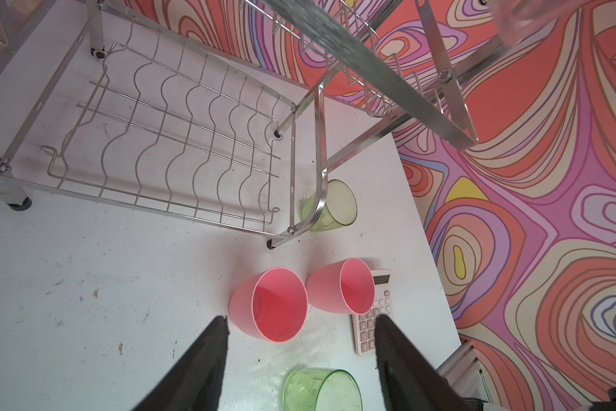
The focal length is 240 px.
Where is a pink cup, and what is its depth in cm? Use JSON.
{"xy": [333, 290], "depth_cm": 36.2}
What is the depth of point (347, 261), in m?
0.379
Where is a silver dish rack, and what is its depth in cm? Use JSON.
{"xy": [192, 156], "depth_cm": 38.8}
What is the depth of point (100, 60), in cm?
35.4
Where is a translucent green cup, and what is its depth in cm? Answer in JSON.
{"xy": [317, 389], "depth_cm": 29.4}
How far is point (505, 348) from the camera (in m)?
0.642
